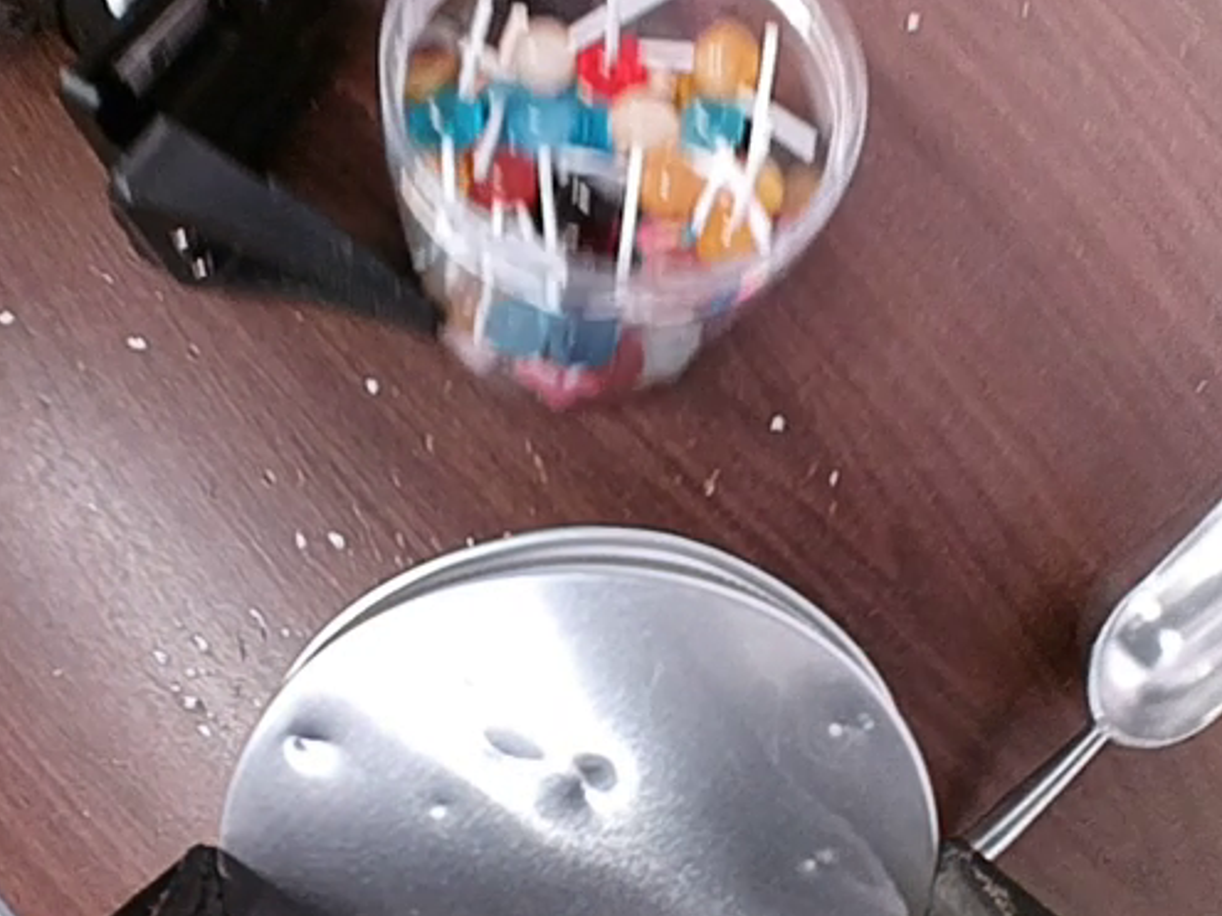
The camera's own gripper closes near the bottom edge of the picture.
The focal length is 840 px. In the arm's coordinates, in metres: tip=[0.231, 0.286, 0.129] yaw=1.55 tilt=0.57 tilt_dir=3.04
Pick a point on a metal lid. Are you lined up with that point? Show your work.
Metal lid: at (566, 806)
Going straight down, the gripper lands at: (579, 902)
Gap right in the image ≈ -0.001 m
Gap up in the image ≈ 0.016 m
Image right, in the arm's axes = (cos(yaw), sin(yaw)) = (cos(1.55), sin(1.55)) = (0.021, 1.000)
Image up, in the arm's axes = (-sin(yaw), cos(yaw)) = (-1.000, 0.021)
Move = gap right × image right + gap up × image up = -0.001 × (0.021, 1.000) + 0.016 × (-1.000, 0.021) = (-0.016, -0.001) m
Goal = tip + move = (0.231, 0.286) + (-0.016, -0.001) = (0.215, 0.285) m
Length of the move = √((-0.016)² + (-0.001)²) = 0.016 m
Lined up (within 0.02 m)? 0.016 < 0.02, so yes
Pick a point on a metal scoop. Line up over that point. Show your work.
Metal scoop: at (1208, 620)
Going straight down, the gripper lands at: (579, 902)
Gap right in the image ≈ 0.192 m
Gap up in the image ≈ 0.018 m
Image right, in the arm's axes = (cos(yaw), sin(yaw)) = (cos(1.55), sin(1.55)) = (0.021, 1.000)
Image up, in the arm's axes = (-sin(yaw), cos(yaw)) = (-1.000, 0.021)
Move = gap right × image right + gap up × image up = 0.192 × (0.021, 1.000) + 0.018 × (-1.000, 0.021) = (-0.014, 0.192) m
Goal = tip + move = (0.231, 0.286) + (-0.014, 0.192) = (0.217, 0.478) m
Length of the move = √((-0.014)² + 0.192²) = 0.193 m
Lined up before moving (within 0.02 m)? 0.193 ≥ 0.02, so no
